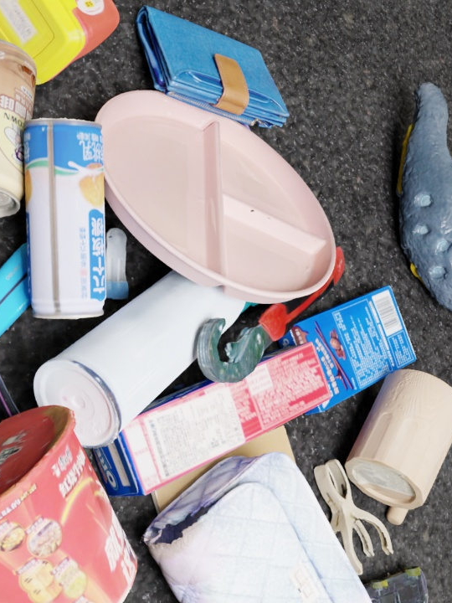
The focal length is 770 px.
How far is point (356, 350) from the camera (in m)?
0.742
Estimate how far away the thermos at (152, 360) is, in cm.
58.1
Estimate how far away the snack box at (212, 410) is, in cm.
61.7
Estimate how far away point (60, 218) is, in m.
0.511
